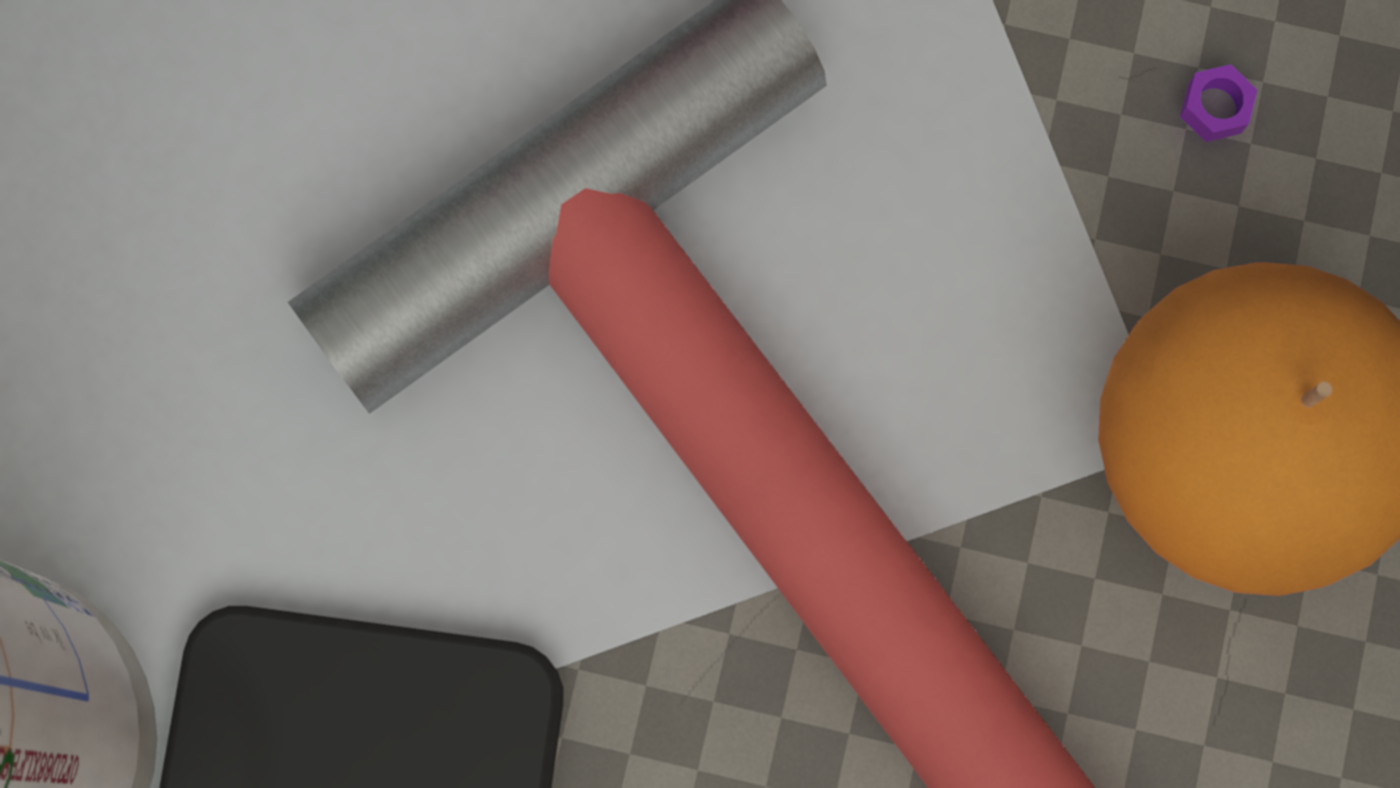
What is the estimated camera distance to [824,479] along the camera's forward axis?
0.417 meters

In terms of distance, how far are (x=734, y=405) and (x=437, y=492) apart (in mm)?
64

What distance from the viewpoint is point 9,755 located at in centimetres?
33.8

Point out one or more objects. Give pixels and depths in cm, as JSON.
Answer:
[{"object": "nut", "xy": [1228, 85], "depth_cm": 45.4}]

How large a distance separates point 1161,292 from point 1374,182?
0.162ft

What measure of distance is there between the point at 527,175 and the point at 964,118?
0.092 metres

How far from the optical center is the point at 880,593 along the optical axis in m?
0.412

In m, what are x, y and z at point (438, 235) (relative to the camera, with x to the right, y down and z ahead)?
(-0.049, -0.030, 0.424)

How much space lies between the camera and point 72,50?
0.457 metres

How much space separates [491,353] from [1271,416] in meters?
0.152

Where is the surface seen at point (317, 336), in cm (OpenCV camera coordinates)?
(-7.1, -1.1, 42.0)

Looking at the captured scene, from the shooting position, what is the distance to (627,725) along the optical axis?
0.433m

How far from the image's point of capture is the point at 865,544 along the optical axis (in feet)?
1.360

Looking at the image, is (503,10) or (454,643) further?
(503,10)

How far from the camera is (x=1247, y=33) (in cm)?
46.0

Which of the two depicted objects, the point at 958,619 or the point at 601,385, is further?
the point at 601,385

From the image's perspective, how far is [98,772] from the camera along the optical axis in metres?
0.390
